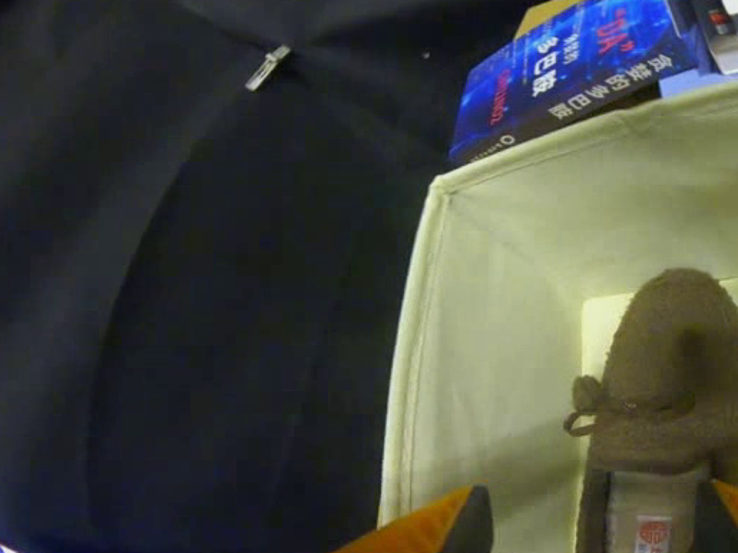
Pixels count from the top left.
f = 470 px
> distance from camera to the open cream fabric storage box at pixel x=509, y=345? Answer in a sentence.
Judging by eye, the open cream fabric storage box at pixel x=509, y=345 is 220 millimeters from the camera.
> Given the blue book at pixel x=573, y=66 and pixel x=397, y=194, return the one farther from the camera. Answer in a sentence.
Comparing how far the blue book at pixel x=573, y=66 and pixel x=397, y=194 are from the camera, the farther is pixel x=397, y=194.
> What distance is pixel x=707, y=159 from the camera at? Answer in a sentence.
From the viewpoint of this photo, pixel x=707, y=159 is 140 millimeters away.
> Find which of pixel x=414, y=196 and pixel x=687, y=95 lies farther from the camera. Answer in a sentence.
Of pixel x=414, y=196 and pixel x=687, y=95, the more distant from the viewpoint is pixel x=414, y=196.
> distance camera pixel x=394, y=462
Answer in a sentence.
Relative to the camera, pixel x=394, y=462 sits at a depth of 167 millimeters.
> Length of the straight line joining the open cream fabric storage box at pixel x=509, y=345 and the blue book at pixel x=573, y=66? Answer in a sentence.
The Euclidean distance from the open cream fabric storage box at pixel x=509, y=345 to the blue book at pixel x=573, y=66 measures 288 millimeters.
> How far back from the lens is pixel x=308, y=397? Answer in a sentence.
Relative to the camera, pixel x=308, y=397 sits at a depth of 833 millimeters.
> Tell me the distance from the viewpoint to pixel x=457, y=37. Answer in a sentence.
The estimated depth of pixel x=457, y=37 from the camera is 763 millimeters.
